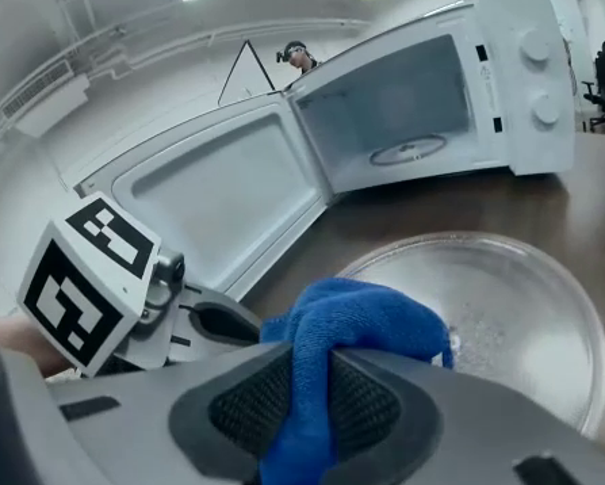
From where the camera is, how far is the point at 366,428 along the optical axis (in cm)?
6.4

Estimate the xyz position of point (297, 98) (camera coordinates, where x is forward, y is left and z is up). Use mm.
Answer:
(337, 12, 272)

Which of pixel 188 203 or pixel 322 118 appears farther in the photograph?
pixel 322 118

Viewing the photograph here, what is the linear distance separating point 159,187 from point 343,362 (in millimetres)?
267

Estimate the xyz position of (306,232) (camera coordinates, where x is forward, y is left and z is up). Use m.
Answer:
(0.401, -0.008, 0.020)

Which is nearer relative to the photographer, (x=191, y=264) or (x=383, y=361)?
(x=383, y=361)

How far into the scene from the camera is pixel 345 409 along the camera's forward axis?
0.08 meters

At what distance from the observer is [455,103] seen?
0.35 metres

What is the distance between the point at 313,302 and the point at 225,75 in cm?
392.2

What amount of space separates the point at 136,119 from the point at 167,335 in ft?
11.38

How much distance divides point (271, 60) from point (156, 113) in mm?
2099

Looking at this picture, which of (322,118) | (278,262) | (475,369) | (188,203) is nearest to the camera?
(475,369)

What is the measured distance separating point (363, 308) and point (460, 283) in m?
0.12

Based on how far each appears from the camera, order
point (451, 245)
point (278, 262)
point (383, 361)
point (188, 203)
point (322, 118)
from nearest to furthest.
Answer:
point (383, 361) → point (451, 245) → point (188, 203) → point (278, 262) → point (322, 118)

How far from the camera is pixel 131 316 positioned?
8.0 centimetres

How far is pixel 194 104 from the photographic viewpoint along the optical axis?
98.96 inches

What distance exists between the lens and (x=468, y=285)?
0.15m

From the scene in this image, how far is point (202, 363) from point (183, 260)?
0.307 feet

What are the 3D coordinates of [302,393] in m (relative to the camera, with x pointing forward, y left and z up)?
(0.090, 0.001, -0.077)

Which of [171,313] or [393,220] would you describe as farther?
[393,220]

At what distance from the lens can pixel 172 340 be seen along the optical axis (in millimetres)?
110

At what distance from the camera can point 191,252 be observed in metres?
0.25

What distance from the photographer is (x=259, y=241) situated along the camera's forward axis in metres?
0.32
